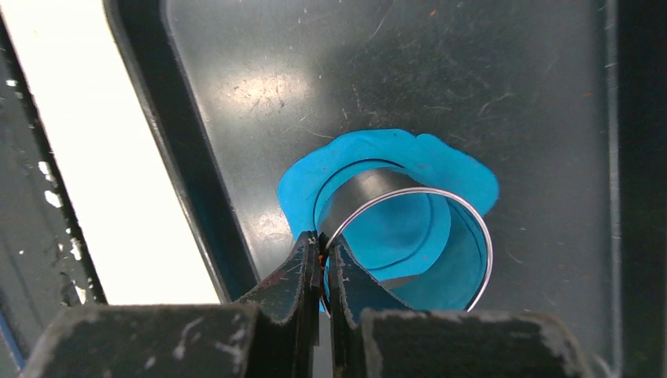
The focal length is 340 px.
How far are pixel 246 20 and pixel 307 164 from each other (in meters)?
0.077

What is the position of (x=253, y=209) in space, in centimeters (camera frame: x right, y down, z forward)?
(-4.6, 1.1, 19.4)

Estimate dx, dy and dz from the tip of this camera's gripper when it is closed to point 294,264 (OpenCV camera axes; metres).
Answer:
(-0.008, 0.002, -0.046)

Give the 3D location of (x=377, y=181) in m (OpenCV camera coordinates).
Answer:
(0.021, -0.005, 0.160)

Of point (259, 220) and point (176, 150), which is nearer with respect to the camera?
point (176, 150)

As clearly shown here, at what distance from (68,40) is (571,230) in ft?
0.952

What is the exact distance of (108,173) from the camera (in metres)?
0.189

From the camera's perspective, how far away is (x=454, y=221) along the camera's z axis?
18.8cm

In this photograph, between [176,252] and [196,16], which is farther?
[176,252]

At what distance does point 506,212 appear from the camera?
192 millimetres

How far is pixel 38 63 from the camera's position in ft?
0.566

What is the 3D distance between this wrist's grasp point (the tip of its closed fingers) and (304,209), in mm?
44

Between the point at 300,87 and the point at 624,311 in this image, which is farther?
the point at 624,311

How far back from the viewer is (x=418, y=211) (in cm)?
18.8

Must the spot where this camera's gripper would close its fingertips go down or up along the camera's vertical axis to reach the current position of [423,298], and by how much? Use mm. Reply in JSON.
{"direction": "down", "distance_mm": 36}

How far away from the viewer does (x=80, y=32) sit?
16.8cm

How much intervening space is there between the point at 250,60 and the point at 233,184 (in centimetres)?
6.6

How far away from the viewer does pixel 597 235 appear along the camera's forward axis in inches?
7.72

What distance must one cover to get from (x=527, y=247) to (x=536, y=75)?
9.6 centimetres

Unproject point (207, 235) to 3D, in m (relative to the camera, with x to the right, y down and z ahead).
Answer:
(-0.066, 0.023, 0.177)

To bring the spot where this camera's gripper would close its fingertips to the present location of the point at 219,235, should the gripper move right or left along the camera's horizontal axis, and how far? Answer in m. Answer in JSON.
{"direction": "left", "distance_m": 0.058}

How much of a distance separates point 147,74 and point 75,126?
0.063 metres

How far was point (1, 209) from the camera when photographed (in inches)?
7.60

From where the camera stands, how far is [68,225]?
0.649ft

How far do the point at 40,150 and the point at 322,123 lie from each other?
15.6cm
